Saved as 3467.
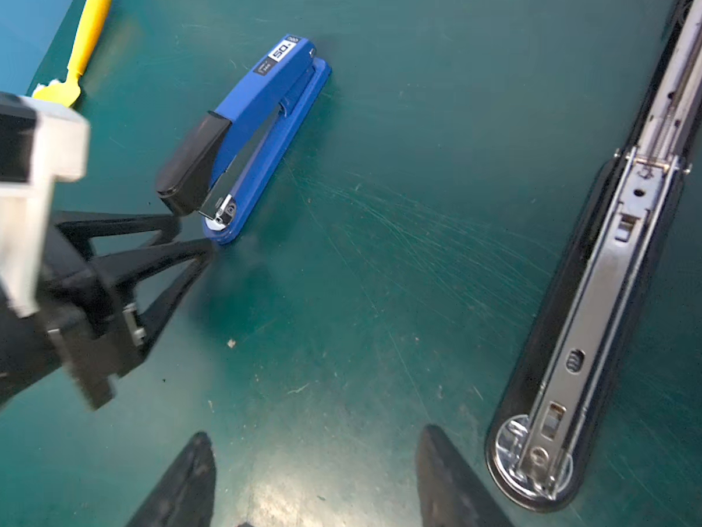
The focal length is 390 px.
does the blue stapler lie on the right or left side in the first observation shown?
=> Left
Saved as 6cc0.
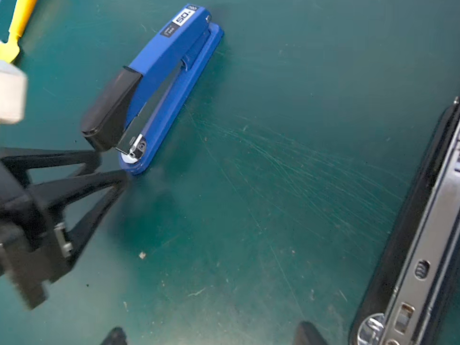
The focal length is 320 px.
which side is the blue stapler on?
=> Left
